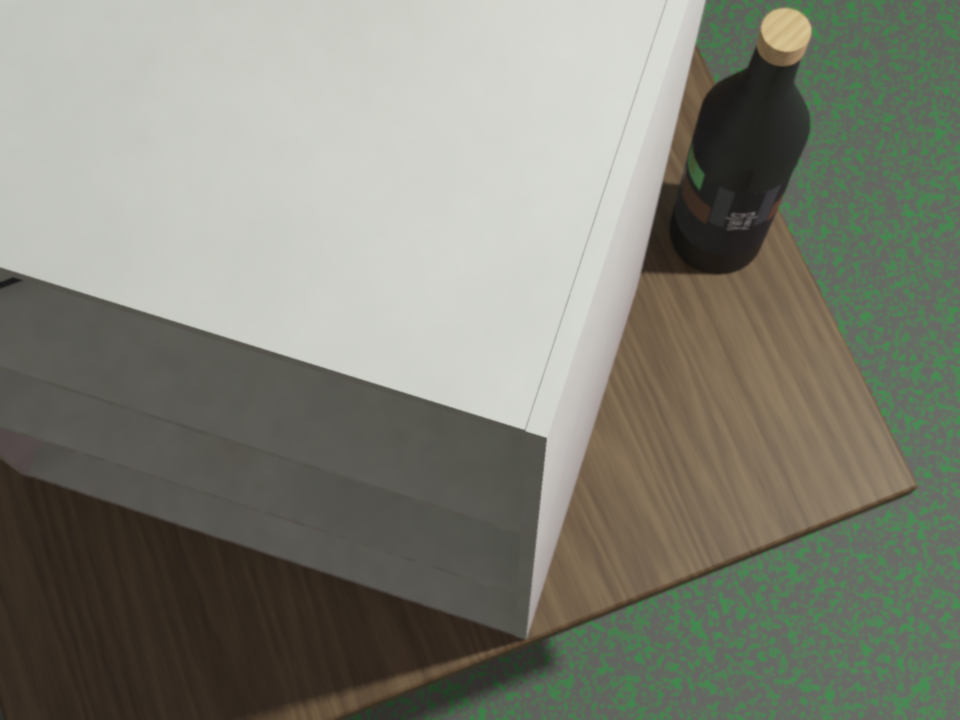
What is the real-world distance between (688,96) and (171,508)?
0.537m

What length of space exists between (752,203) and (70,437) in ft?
1.614

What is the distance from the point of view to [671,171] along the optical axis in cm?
116.3

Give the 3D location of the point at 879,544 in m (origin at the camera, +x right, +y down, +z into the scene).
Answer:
(0.482, 0.223, 1.714)

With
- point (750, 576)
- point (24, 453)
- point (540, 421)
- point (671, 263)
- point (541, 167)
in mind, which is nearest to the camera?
point (540, 421)

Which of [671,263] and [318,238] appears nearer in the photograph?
[318,238]

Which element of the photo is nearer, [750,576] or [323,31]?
[323,31]

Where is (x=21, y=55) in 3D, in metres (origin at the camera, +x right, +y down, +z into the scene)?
(-0.185, -0.123, 0.574)

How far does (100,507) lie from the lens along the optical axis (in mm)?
1081

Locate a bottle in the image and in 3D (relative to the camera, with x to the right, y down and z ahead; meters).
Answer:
(743, 152), at (0.176, -0.138, 0.948)

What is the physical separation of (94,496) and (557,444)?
57.3cm

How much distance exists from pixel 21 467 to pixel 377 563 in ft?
0.909

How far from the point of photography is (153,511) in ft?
3.514

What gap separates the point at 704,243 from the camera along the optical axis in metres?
1.085

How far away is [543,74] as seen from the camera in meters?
0.567

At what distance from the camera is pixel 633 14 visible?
57.5cm

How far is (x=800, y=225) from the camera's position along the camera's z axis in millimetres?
1849

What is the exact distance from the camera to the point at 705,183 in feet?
3.298
